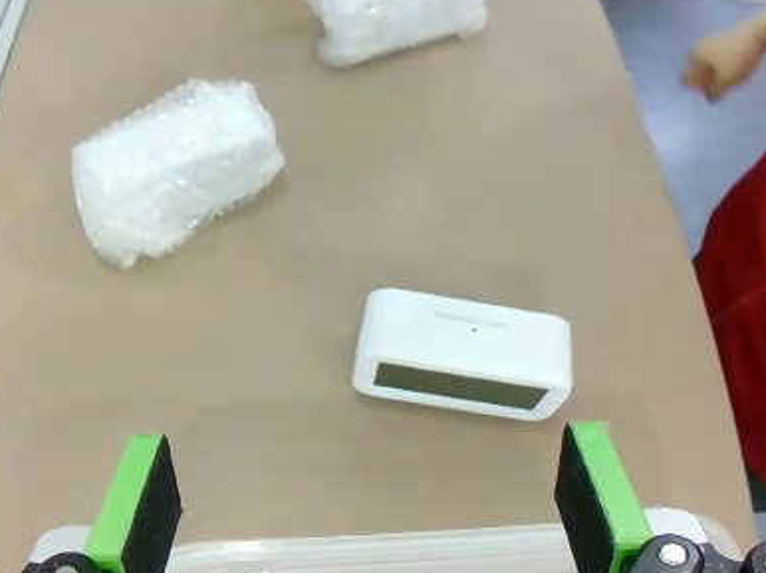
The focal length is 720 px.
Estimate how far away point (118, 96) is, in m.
0.61
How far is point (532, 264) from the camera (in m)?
0.55
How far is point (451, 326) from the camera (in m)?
0.44
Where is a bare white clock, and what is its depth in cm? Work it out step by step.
Location: (465, 353)
Opposite edges: (359, 339), (573, 373)
Size in pixels = sqrt((573 - 359)**2 + (373 - 339)**2) = 217 px
Physical size ~ 13.4 cm
Distance = focal length * physical size / size in pixels = 720 * 13.4 / 217 = 44.5 cm
